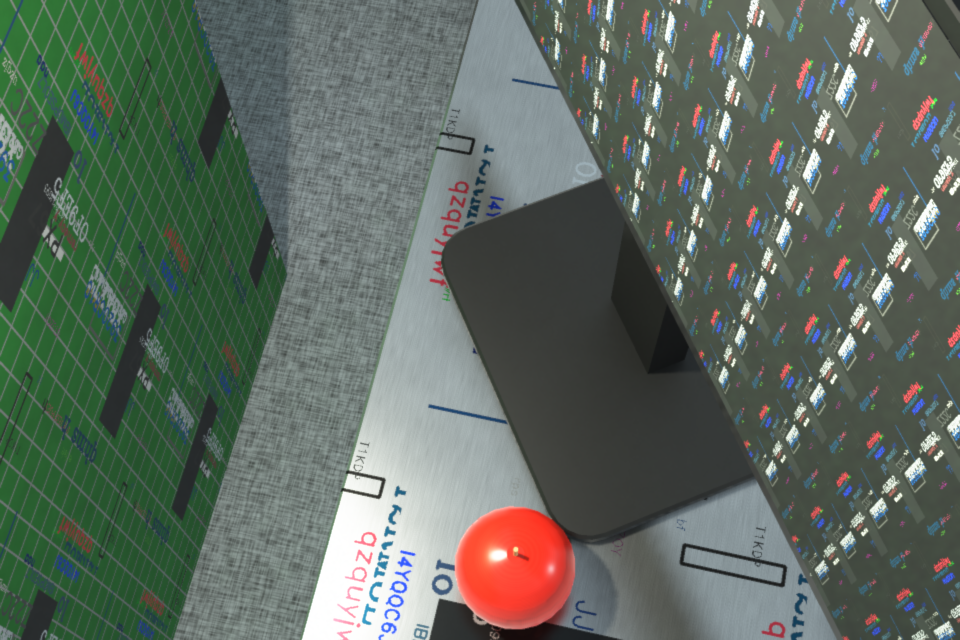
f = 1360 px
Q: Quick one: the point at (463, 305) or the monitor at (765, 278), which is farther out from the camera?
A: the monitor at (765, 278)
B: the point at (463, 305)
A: B
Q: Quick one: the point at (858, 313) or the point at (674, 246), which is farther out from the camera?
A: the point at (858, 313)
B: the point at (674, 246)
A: B
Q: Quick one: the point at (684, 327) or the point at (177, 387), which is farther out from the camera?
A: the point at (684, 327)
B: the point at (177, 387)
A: B
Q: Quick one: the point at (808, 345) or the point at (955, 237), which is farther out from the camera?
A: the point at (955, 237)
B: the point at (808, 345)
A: B
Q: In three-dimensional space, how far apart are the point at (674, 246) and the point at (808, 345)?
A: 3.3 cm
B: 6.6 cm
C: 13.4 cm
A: C
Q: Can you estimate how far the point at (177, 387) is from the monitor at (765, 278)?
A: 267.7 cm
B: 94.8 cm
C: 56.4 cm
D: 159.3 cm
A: B
